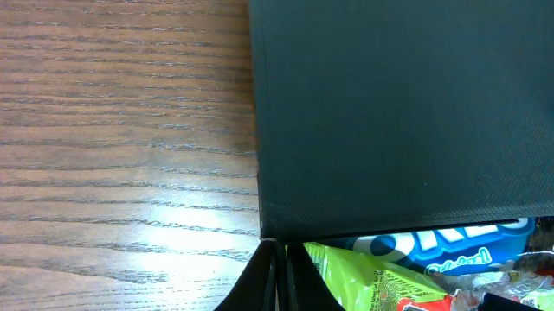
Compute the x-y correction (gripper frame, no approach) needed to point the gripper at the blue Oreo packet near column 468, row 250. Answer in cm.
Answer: 8.8 cm to the right / 2.3 cm down
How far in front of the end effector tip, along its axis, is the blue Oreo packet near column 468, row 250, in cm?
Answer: 2.6 cm
